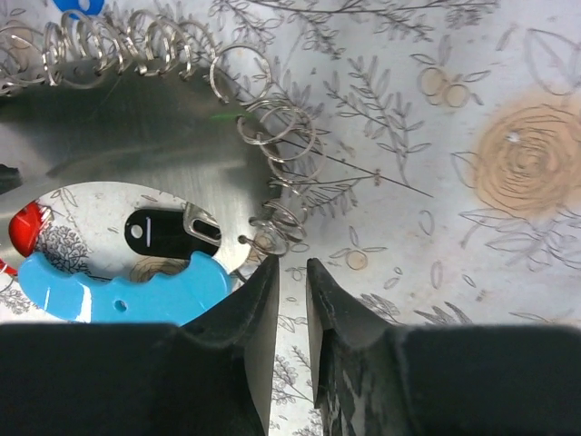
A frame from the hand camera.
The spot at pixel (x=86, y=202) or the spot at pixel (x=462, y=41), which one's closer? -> Pretty sure it's the spot at pixel (x=462, y=41).
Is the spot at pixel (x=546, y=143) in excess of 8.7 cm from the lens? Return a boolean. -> true
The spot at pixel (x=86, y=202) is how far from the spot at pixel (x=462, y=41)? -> Somewhere around 17.4 cm.
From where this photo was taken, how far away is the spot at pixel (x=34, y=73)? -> I'd estimate 15.2 cm.
